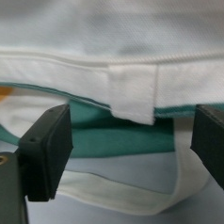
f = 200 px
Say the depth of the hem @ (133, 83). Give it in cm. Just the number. 12.7
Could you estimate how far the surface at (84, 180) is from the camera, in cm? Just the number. 16.8
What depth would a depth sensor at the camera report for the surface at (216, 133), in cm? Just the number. 8.3
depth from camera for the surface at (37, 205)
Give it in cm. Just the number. 16.2
